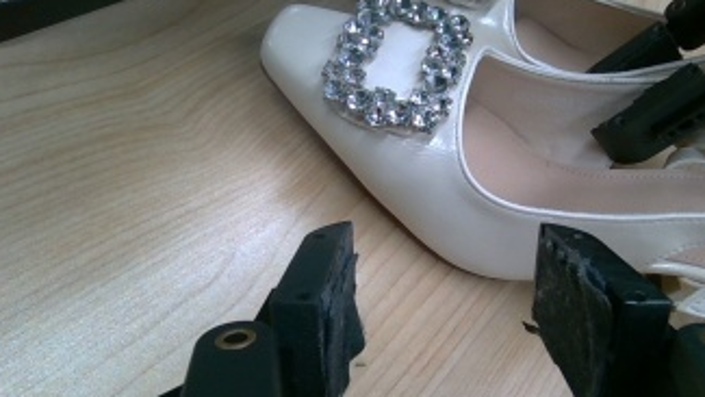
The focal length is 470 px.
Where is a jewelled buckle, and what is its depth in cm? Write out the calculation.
Location: (372, 107)
Opposite edges: (338, 45), (455, 84)
Apparent size = √((455 - 338)² + (84 - 45)²) = 123 px
Actual size ≈ 3.9 cm
Distance from the camera = focal length · actual size / apparent size = 470 · 3.9 / 123 = 14.9 cm
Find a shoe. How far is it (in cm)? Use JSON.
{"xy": [506, 170], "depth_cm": 19.5}
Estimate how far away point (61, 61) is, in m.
0.150
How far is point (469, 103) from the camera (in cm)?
20.0
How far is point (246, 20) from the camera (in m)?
0.186
